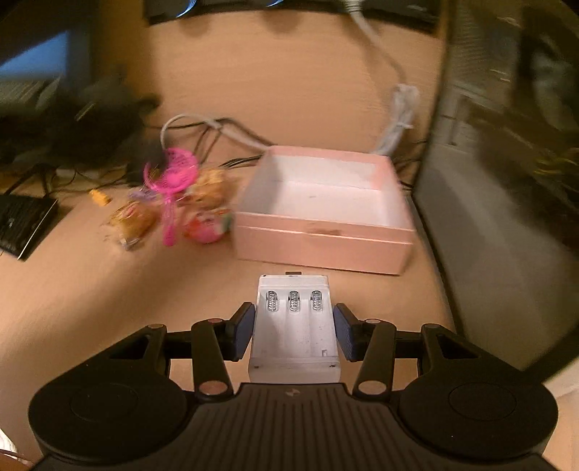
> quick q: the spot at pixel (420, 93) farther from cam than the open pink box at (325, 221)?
Yes
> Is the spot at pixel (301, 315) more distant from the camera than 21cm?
No
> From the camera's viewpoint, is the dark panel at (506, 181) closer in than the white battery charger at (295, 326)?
No
